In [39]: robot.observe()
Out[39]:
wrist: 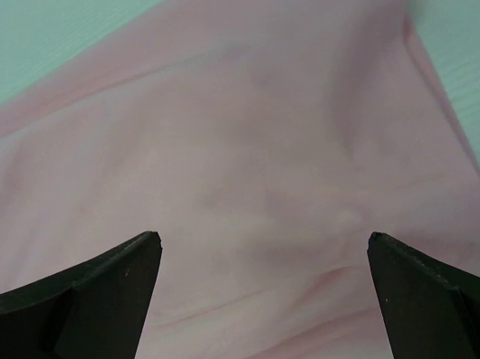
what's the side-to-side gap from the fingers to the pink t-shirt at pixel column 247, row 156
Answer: My estimate is 0.01 meters left.
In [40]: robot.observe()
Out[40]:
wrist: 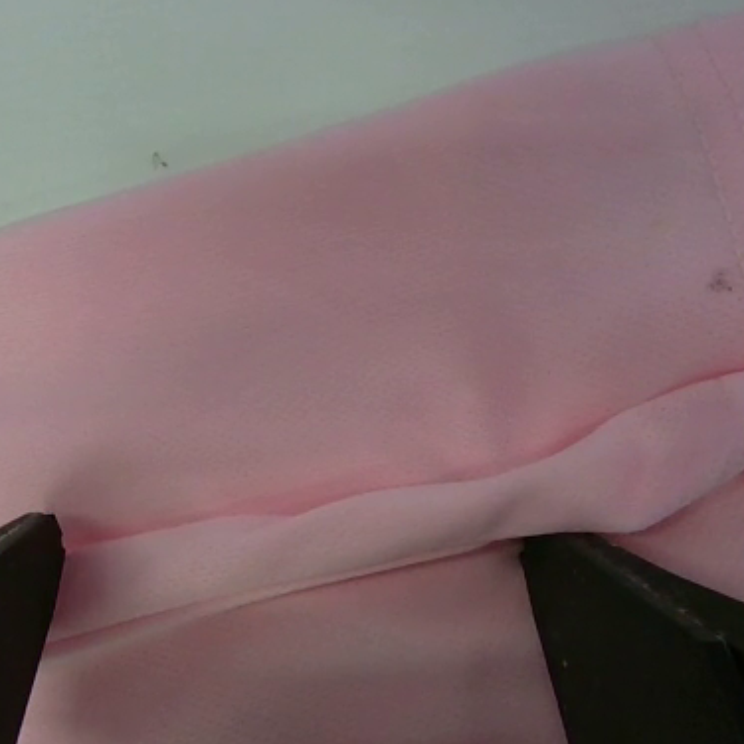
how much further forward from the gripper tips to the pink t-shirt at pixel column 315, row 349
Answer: The pink t-shirt at pixel column 315, row 349 is 0.04 meters ahead.
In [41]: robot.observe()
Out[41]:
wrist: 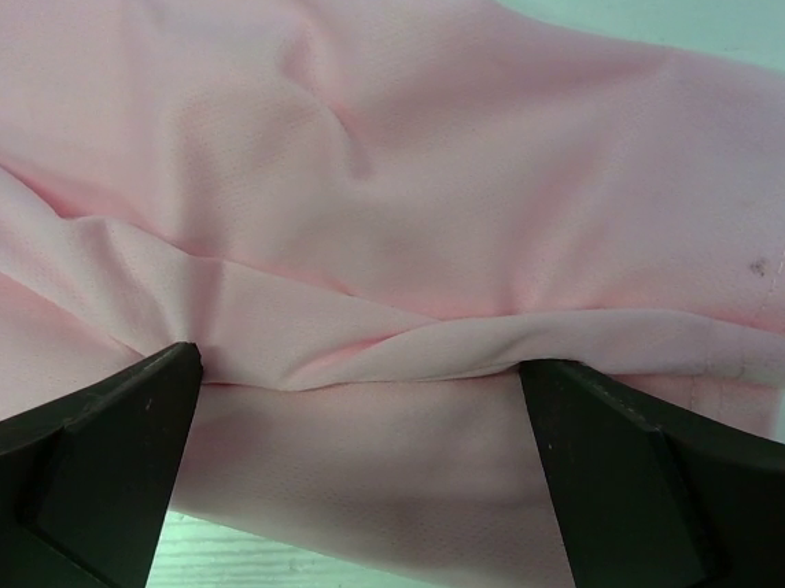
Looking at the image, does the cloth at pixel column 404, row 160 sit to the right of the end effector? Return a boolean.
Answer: True
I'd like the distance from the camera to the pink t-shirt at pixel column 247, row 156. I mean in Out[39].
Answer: 0.21 meters from the camera.
